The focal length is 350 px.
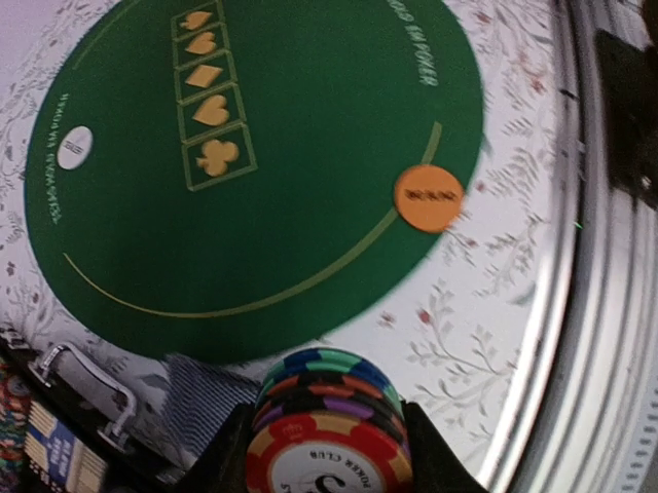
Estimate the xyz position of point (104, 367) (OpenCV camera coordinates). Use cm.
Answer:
(-18.2, 10.3, 23.6)

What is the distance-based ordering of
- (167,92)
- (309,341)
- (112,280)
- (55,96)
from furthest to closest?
1. (55,96)
2. (167,92)
3. (112,280)
4. (309,341)

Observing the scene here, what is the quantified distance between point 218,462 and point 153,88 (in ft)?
1.08

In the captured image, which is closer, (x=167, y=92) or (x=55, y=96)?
(x=167, y=92)

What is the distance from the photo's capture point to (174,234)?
25.1 cm

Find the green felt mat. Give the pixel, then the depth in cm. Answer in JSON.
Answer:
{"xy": [309, 133], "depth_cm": 25.8}

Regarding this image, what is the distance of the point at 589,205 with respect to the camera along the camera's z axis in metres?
0.23

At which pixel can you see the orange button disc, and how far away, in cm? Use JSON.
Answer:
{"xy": [428, 197], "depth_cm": 23.4}

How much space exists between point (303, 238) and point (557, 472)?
26.6 cm

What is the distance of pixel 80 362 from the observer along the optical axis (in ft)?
0.75

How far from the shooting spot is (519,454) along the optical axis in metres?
0.19

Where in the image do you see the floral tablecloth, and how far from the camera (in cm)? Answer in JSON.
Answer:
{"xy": [483, 308], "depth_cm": 22.0}

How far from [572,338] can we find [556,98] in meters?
0.20

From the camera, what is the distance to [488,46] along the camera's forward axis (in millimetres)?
264

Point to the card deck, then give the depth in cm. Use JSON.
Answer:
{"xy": [199, 396], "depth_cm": 19.5}

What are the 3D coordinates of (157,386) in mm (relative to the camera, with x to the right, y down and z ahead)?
(-127, 109, 229)

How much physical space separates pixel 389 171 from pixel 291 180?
0.232 feet

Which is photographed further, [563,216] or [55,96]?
[55,96]

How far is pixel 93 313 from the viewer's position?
24.5cm

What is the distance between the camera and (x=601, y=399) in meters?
0.19

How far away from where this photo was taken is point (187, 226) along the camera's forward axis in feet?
0.82
